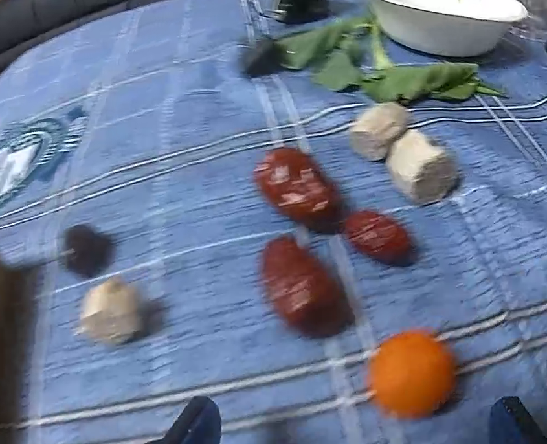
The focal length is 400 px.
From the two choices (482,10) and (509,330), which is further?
(482,10)

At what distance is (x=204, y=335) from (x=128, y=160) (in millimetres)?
140

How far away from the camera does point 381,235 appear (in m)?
0.159

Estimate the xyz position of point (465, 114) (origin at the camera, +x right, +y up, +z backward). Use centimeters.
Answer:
(12.2, 7.5, -23.5)

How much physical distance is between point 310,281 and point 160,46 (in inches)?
13.35

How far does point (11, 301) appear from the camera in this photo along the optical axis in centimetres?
18.7

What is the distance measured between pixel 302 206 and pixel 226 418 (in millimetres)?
94

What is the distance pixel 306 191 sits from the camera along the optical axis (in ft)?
0.577

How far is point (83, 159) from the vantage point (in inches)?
10.21

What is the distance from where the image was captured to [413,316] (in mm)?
148

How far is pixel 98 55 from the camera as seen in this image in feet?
1.320

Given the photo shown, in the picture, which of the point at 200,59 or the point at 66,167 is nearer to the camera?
the point at 66,167

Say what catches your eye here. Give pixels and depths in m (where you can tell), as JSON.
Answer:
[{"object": "white bowl", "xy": [441, 11]}, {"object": "dark fruit", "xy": [86, 249], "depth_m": 0.183}]

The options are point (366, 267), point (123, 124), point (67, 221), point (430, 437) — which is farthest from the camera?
point (123, 124)

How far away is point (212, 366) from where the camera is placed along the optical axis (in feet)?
0.483

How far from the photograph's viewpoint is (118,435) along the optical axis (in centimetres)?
13.3

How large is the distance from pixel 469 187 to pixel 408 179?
3.7cm

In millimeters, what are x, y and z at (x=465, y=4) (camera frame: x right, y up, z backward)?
(170, 223, -317)
